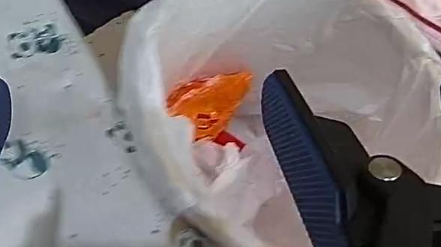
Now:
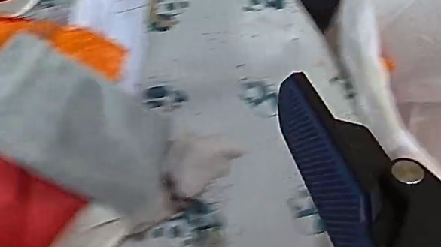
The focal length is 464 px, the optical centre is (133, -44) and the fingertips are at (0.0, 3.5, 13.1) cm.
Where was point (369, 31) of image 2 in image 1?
[150, 72]
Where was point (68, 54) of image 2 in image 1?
out of view
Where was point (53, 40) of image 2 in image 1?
out of view
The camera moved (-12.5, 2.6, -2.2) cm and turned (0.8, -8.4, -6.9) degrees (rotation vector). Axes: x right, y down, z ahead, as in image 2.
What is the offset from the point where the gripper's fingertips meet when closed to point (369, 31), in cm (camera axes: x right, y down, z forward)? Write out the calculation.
Match in image 1: (150, 72)
Lens distortion: too large to triangulate
Depth by eye ≈ 29.3 cm
Right of the camera ≈ 16.6 cm
Down from the camera ≈ 5.3 cm
From the fingertips = (right, down, depth) - fingertips = (16.6, 5.3, 29.3) - (0.0, 3.5, 13.1) = (16.6, 1.8, 16.2) cm
Between the fingers? no
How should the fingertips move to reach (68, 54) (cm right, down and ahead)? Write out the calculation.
Match in image 1: out of view, so can't triangulate
Depth by eye ≈ 23.9 cm
Right of the camera ≈ -3.4 cm
Down from the camera ≈ 5.2 cm
From the fingertips = (right, down, depth) - fingertips = (-3.4, 5.2, 23.9) - (0.0, 3.5, 13.1) = (-3.4, 1.7, 10.8) cm
Between the fingers? no
